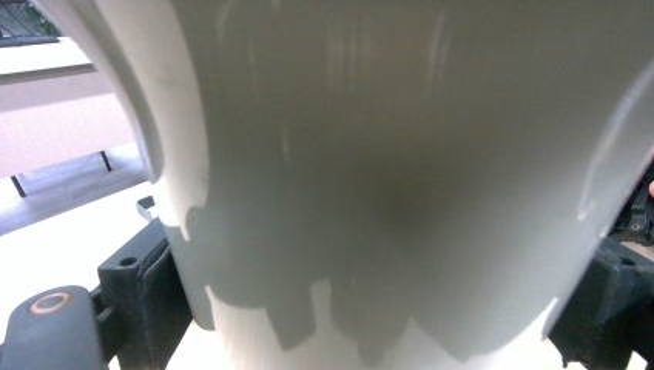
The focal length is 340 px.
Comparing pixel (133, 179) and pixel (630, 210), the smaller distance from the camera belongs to pixel (630, 210).
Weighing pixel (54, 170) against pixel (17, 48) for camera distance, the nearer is pixel (17, 48).
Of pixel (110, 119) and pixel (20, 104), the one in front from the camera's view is pixel (20, 104).
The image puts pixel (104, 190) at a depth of 1.85 metres.
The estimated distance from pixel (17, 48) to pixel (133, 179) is 0.82 metres.
